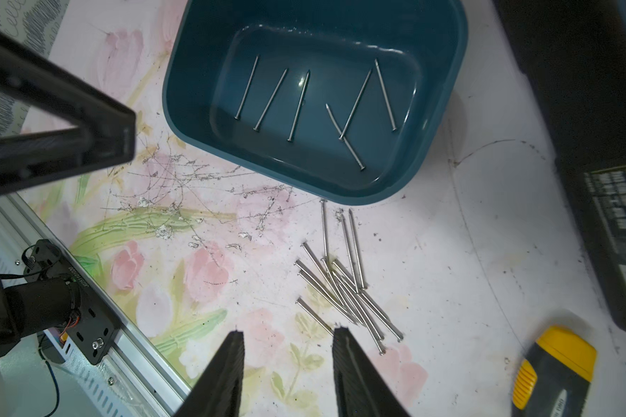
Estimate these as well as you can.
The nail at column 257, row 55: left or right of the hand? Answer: Left.
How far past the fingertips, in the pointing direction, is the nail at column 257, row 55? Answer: Approximately 25.6 centimeters.
